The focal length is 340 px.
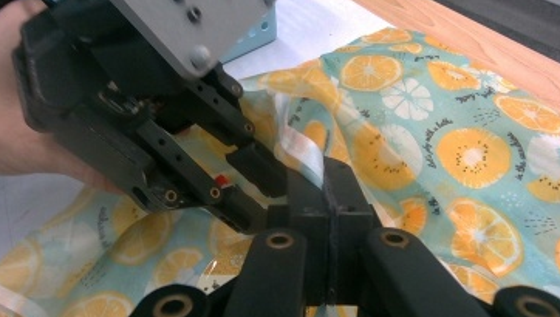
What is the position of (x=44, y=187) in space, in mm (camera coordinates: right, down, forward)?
(-190, 24, 272)

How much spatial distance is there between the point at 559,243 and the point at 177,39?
0.238 metres

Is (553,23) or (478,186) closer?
(478,186)

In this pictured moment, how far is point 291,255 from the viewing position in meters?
0.066

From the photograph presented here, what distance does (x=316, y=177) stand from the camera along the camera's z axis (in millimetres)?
105

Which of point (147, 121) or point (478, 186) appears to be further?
point (478, 186)

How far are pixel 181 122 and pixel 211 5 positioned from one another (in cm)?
8.6

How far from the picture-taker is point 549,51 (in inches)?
48.62

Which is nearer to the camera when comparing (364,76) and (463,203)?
(463,203)

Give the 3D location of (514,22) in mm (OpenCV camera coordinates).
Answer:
(953, -554, 1355)

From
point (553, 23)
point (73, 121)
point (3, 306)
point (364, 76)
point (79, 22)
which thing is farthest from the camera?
point (553, 23)

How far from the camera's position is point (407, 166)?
231 millimetres

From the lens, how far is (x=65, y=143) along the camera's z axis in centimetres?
12.9

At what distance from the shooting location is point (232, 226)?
0.602ft

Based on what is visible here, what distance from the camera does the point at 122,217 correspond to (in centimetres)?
22.7

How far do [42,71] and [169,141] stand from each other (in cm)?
4.9

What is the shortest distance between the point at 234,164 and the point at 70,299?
0.452 feet

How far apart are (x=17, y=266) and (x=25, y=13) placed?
0.497 feet

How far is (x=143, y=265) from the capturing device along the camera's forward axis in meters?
0.221

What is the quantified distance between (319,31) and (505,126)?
0.207 metres

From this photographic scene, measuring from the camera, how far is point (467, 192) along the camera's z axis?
0.221 metres

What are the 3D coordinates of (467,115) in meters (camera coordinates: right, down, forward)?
(0.140, -0.032, 0.248)

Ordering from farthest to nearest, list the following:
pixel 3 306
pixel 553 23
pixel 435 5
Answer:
pixel 553 23 > pixel 435 5 > pixel 3 306
